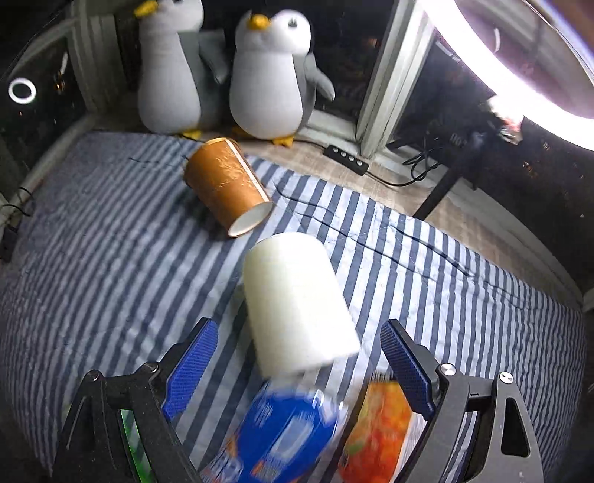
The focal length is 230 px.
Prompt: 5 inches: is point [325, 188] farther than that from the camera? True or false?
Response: true

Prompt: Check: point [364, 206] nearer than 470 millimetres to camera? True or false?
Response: true

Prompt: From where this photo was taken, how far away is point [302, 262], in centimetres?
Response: 16.6 centimetres

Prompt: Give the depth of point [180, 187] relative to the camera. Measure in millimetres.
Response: 268 millimetres

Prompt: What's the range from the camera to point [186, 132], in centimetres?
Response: 32.1 centimetres

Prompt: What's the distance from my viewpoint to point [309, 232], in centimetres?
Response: 26.0 centimetres

